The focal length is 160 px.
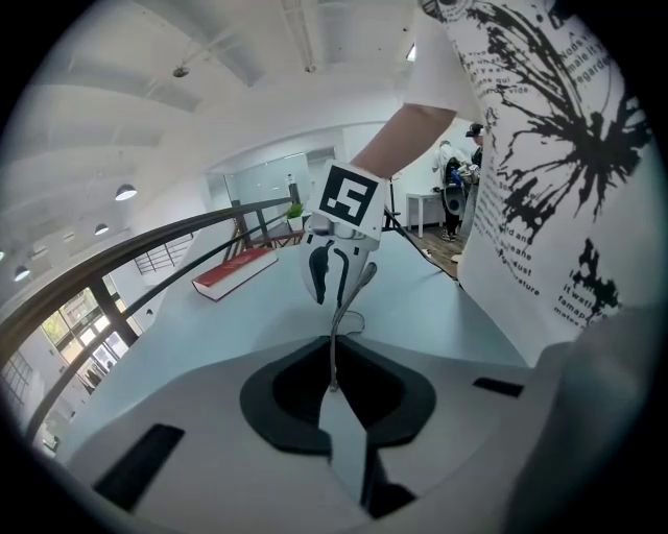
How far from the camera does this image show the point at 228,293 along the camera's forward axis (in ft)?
1.339

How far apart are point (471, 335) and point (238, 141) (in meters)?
4.335

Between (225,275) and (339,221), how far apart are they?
411 millimetres

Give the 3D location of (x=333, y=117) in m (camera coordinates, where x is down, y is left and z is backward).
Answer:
(-2.878, -0.023, -2.456)

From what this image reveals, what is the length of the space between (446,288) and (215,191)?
18.378 feet

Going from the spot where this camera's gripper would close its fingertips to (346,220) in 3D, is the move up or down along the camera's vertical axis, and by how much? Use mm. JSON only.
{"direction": "up", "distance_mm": 100}

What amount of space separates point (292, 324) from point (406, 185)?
365.2 centimetres

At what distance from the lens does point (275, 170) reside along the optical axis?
14.486ft

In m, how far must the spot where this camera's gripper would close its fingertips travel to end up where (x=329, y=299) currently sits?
0.224

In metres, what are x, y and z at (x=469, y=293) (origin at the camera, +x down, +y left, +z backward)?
(0.060, -0.262, -0.242)

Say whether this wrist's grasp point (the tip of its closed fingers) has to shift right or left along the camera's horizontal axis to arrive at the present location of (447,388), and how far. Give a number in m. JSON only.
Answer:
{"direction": "right", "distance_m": 0.130}

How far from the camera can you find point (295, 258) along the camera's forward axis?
1.923 ft

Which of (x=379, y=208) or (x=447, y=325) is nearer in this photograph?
(x=379, y=208)

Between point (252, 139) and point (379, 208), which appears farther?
point (252, 139)

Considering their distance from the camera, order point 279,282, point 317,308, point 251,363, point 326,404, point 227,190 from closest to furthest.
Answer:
point 326,404
point 251,363
point 317,308
point 279,282
point 227,190

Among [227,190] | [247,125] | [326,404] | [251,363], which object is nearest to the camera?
[326,404]

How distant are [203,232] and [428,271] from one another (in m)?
3.528

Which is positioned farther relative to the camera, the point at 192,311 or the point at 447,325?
the point at 192,311

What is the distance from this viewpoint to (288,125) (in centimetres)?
254.2

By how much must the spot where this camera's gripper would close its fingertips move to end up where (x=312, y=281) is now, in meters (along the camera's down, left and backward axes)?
(-0.024, 0.038, -0.127)

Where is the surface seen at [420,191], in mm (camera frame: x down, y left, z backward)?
(-1556, -1922, -3014)

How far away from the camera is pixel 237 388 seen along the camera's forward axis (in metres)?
0.150

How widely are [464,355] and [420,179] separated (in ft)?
12.374

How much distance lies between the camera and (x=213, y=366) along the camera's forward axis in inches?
7.74

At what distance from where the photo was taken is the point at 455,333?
189mm

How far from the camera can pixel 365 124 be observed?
2618 mm

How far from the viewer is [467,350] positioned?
0.158 metres
